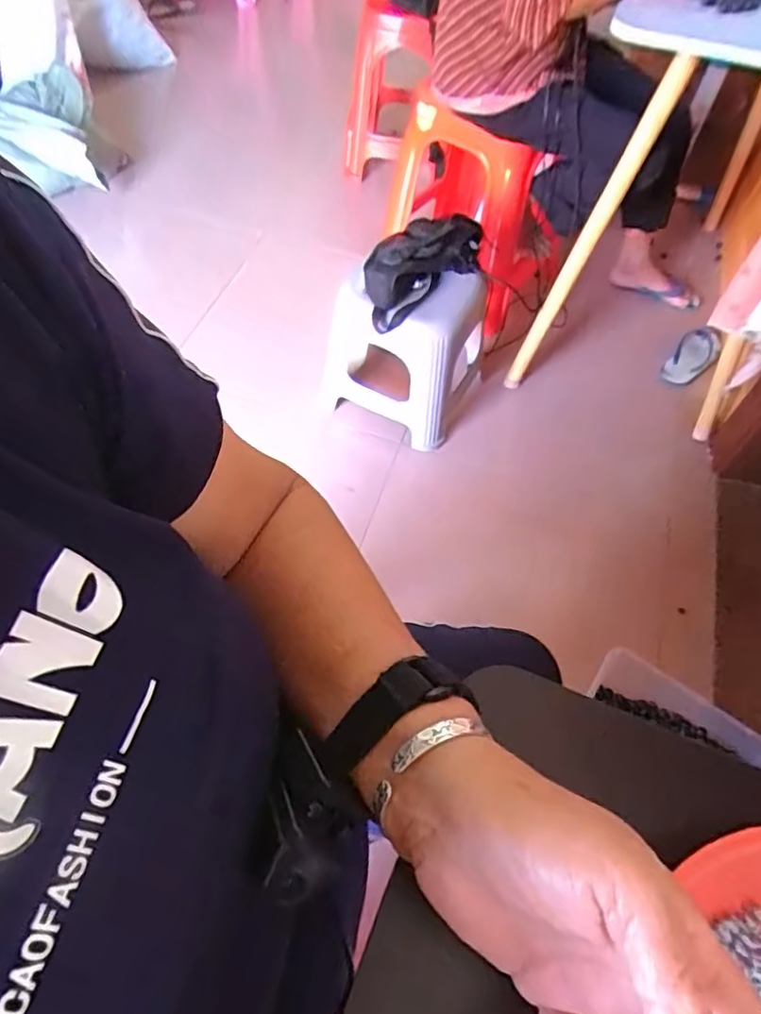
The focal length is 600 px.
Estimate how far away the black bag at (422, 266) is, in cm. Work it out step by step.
Opposite edges: (368, 299), (479, 223)
Real size ≈ 27.0 cm
Size in pixels = sqrt((479 - 368)^2 + (299 - 223)^2) = 135 px
Depth = focal length * real size / size in pixels = 600 * 27.0 / 135 = 120.0 cm
